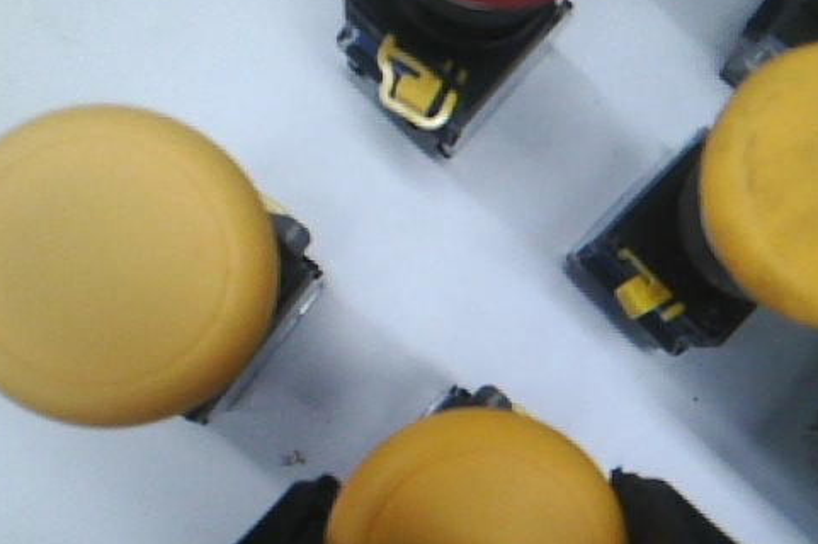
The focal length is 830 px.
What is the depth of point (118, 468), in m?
0.168
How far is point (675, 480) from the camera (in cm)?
18.2
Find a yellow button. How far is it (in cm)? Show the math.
Position in the image: (109, 259)
Opposite edges: (107, 106), (107, 424)
Size in pixels = 424 - 106 = 318 px
Real size ~ 3.7 cm
Depth = focal length * real size / size in pixels = 830 * 3.7 / 318 = 9.7 cm
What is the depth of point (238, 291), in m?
0.099
